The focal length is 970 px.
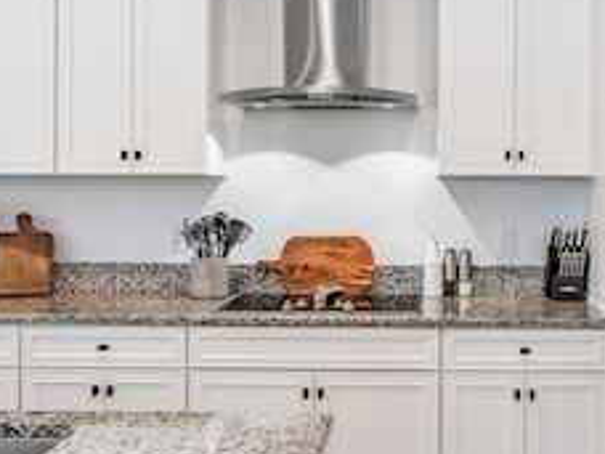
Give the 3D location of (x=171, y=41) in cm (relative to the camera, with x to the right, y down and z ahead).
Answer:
(-49, -71, 376)

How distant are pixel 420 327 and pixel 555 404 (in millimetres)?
549

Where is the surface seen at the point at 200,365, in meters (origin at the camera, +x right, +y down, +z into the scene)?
(-0.35, 0.48, 3.49)

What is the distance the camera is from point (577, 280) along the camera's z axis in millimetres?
3704

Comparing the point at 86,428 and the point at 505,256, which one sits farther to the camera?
the point at 505,256

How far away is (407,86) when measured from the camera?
13.1ft

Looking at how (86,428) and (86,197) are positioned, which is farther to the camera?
(86,197)

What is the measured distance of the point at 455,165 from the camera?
3652 millimetres

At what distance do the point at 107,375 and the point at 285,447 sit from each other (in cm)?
195

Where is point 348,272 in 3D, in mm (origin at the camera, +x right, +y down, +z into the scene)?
(193, 178, 3919)

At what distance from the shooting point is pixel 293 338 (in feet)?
11.3

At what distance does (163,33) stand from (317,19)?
1.93 feet

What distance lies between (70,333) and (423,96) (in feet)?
5.40

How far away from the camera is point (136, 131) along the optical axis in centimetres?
382

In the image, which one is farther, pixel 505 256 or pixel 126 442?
pixel 505 256

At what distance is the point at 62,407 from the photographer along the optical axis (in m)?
3.56

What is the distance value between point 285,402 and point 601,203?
135cm

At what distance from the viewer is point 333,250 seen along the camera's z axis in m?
3.96

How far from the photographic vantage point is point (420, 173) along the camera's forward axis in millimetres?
3984

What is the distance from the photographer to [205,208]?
162 inches

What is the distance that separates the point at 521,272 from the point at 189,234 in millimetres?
1353
